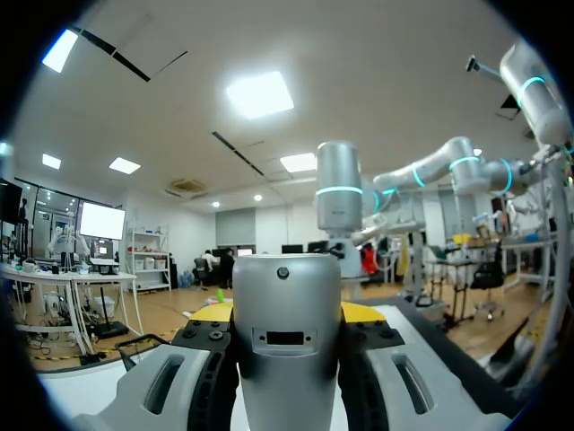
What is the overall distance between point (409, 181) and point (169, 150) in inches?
126.59

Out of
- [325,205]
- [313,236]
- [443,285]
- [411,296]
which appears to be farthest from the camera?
[313,236]

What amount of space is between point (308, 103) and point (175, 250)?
4.964 meters

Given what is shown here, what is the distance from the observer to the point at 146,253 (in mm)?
3514

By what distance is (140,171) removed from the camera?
289.1 cm

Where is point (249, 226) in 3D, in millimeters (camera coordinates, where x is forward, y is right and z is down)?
(5650, -1254, 140)

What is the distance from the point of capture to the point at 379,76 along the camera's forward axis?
140.2 cm

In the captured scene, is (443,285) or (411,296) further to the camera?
(443,285)

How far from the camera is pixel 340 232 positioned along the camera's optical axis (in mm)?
360

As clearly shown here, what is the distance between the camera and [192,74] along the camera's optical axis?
4.144 ft

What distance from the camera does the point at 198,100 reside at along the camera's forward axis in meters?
1.633

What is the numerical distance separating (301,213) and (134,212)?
182.86 inches

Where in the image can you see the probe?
[287, 345]

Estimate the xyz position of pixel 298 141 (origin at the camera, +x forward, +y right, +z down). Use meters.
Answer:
(2.744, 0.105, -1.241)

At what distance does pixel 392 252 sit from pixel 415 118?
12.119 feet

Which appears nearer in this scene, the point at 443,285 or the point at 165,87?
the point at 165,87

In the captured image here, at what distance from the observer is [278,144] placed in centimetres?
279.2

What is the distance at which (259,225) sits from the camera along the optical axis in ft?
18.389
